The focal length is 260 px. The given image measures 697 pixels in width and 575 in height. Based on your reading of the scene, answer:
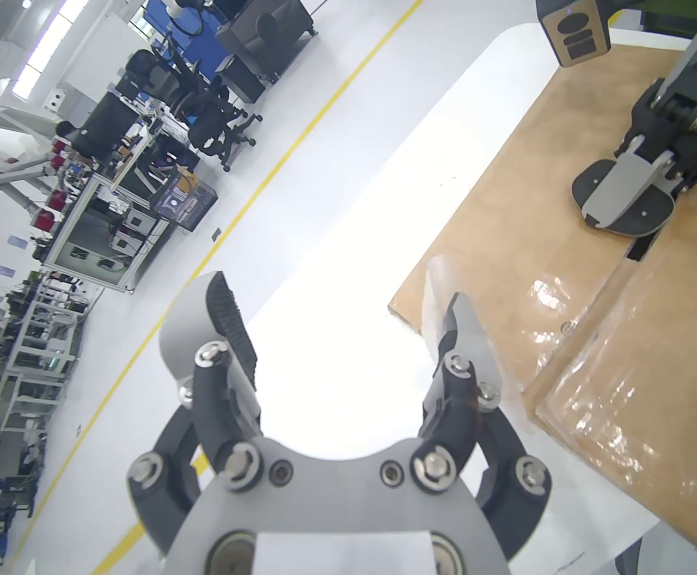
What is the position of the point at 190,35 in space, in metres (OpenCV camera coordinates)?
(-1.693, -2.908, 2.717)

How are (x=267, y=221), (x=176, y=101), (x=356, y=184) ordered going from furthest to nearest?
1. (x=176, y=101)
2. (x=267, y=221)
3. (x=356, y=184)

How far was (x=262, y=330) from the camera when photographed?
0.57 metres

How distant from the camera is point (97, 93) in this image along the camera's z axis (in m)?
3.94

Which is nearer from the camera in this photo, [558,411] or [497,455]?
[497,455]

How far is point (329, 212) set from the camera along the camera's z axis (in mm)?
1539

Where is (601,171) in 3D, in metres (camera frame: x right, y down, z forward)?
(0.175, -0.079, 0.159)

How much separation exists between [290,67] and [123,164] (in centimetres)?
206.8

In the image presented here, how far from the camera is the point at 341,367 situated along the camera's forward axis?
0.43 metres

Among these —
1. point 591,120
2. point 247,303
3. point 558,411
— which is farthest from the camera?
point 247,303

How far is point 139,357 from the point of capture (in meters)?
2.30

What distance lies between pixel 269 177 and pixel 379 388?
2131 mm

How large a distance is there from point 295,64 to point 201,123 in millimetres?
1271

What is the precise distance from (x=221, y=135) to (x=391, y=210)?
9.708 feet

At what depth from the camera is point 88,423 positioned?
2.49m

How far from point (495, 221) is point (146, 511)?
0.25 m

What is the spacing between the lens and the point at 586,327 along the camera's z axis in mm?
146

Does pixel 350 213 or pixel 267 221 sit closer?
pixel 350 213

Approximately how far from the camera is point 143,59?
2.31 metres

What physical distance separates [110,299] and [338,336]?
14.609ft

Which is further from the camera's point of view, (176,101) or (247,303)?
(176,101)

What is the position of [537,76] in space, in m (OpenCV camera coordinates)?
(0.336, -0.362, 0.403)

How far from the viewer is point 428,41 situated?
63.26 inches
